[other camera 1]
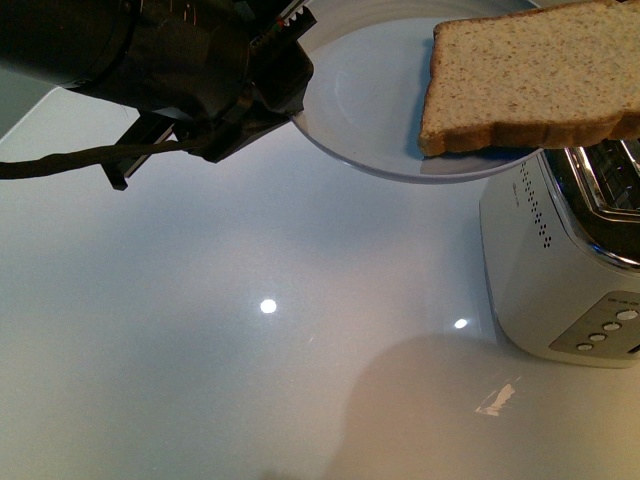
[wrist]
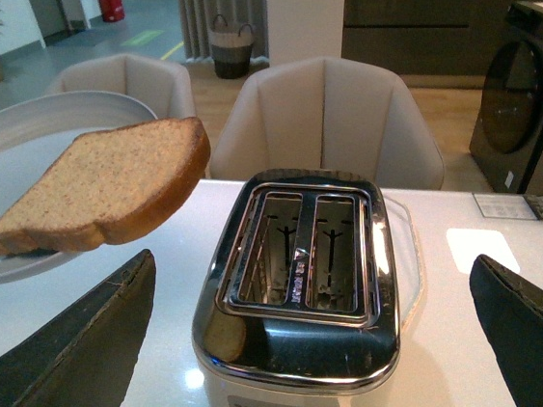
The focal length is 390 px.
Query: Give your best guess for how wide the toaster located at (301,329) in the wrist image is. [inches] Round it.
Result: Around 6 inches
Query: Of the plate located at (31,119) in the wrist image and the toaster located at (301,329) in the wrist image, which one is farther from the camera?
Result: The plate
